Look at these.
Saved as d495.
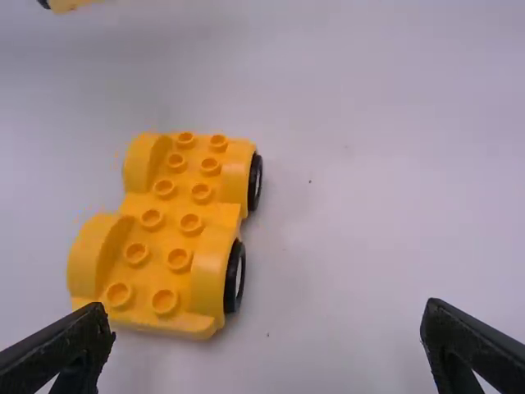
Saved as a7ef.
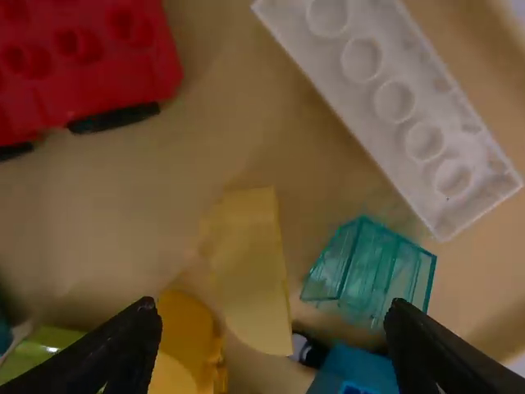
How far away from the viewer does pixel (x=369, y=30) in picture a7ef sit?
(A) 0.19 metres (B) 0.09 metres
(B)
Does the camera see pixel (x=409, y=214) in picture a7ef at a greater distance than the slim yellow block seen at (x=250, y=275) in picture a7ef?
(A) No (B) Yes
(B)
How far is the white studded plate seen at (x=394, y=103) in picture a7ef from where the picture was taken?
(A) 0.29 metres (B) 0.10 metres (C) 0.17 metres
(B)
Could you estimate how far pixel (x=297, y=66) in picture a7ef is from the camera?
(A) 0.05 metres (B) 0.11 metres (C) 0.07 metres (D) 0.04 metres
(B)
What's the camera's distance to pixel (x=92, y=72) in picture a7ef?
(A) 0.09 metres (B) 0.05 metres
(A)
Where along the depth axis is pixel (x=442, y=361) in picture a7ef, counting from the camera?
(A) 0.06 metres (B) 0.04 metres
(A)
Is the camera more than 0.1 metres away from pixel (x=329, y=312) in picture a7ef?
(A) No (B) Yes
(B)
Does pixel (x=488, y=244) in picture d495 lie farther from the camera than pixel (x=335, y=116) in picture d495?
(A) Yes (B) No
(B)
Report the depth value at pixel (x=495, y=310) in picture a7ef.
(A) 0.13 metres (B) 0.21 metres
(A)
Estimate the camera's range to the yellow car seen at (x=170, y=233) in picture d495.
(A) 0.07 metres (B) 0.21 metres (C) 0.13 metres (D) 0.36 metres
(C)
